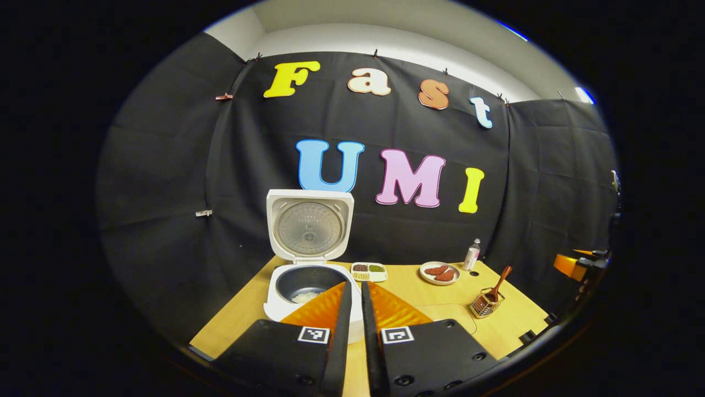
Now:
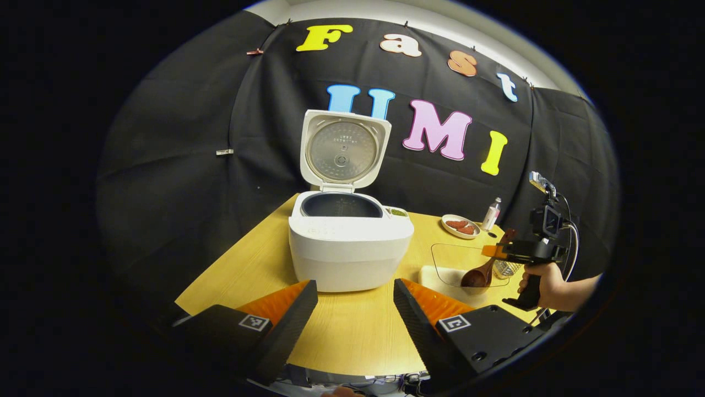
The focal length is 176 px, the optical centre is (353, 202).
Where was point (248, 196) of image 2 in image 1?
[232, 253]
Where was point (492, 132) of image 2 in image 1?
[468, 169]
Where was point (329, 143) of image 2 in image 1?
[294, 223]
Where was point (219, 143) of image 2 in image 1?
[197, 203]
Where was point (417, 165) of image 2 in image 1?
[392, 218]
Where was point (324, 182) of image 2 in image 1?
[296, 257]
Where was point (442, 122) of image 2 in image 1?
[414, 170]
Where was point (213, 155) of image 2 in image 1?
[193, 216]
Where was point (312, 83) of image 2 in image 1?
[280, 138]
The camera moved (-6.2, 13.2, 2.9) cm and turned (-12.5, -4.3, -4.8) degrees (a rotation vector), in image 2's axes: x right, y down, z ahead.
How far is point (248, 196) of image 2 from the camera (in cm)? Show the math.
Match in image 1: (232, 253)
Lens distortion: too large to triangulate
Depth by eye ≈ 86.3 cm
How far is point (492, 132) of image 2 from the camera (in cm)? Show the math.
Match in image 1: (468, 169)
Lens distortion: too large to triangulate
Depth by eye ≈ 69.2 cm
